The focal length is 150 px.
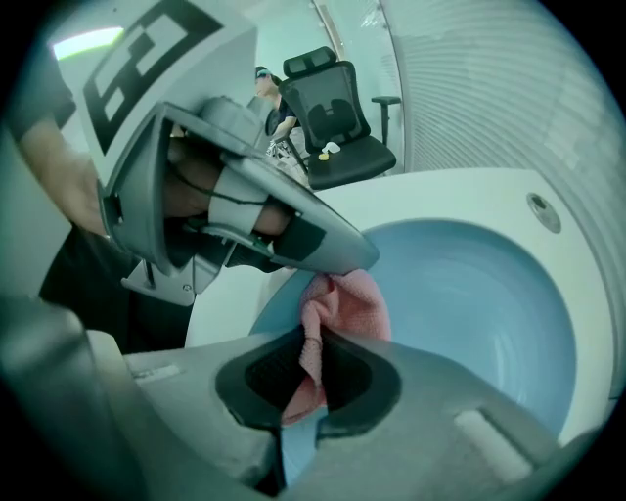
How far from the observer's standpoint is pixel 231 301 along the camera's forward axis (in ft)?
0.554

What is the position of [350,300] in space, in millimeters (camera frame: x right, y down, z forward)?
(23, 33, 93)

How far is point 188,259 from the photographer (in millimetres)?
81

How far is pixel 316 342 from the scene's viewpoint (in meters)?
0.076

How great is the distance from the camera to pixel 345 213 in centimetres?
16.6

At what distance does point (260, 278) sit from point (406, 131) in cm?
97.3

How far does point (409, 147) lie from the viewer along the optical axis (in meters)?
0.662

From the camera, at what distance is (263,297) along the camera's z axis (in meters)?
0.157

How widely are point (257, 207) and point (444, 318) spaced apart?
145 millimetres

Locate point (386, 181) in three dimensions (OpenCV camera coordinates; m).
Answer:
(0.091, -0.087, 0.167)

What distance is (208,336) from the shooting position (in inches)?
6.02

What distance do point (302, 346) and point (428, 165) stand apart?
2.908 feet

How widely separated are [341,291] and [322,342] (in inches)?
1.40

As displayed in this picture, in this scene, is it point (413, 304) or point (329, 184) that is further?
point (329, 184)

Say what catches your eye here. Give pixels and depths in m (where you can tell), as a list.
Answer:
- plate [470,313]
- pink cloth [341,309]: 0.094 m

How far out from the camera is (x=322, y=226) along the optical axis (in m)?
0.079

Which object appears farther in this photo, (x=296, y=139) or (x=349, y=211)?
(x=296, y=139)

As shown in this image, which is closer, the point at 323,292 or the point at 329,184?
the point at 323,292
